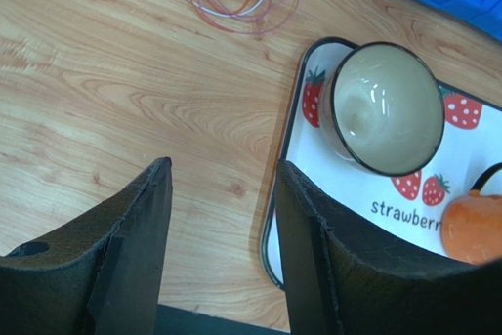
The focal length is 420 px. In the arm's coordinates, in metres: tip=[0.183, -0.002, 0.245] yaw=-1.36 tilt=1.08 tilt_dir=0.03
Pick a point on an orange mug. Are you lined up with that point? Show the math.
Orange mug: at (498, 226)
Spot straight below the gripper: (136, 182)
Error right in the image ≈ 0.338 m
Error up in the image ≈ -0.036 m
Image right, in the arm's axes = (cos(yaw), sin(yaw)) = (cos(-1.36), sin(-1.36)) = (0.209, -0.978)
Image up, in the arm's axes = (-sin(yaw), cos(yaw)) = (0.978, 0.209)
Move = error right · image right + error up · image up = 0.338 · (0.209, -0.978) + (-0.036) · (0.978, 0.209) = (0.035, -0.338) m
Target = tip + move = (0.183, -0.002) + (0.035, -0.338) = (0.218, -0.340) m
Distance to move = √(0.035² + (-0.338)²) = 0.340 m
Lined up (within 0.02 m)? 0.340 ≥ 0.02, so no
